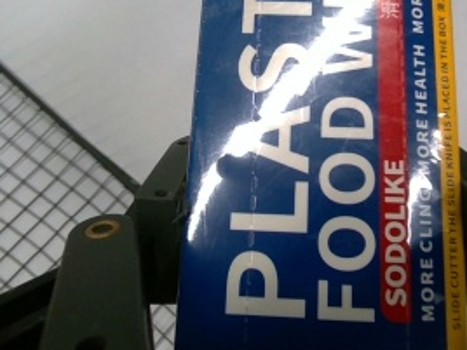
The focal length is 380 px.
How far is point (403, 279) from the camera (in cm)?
6.9
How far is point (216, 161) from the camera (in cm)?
7.5
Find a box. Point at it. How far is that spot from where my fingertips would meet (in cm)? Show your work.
Where the fingertips would meet: at (306, 176), depth ~ 11.2 cm
Box: at (321, 173), depth ~ 7.3 cm
Ahead = object depth - fingertip depth = 7.3 - 11.2 = -3.9 cm
Right of the fingertips ~ -0.1 cm
Down from the fingertips ~ -0.3 cm
Distance = sqrt(ahead**2 + right**2 + down**2) = sqrt((-3.9)**2 + (-0.1)**2 + (-0.3)**2) = 3.9 cm
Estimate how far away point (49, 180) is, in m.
0.242
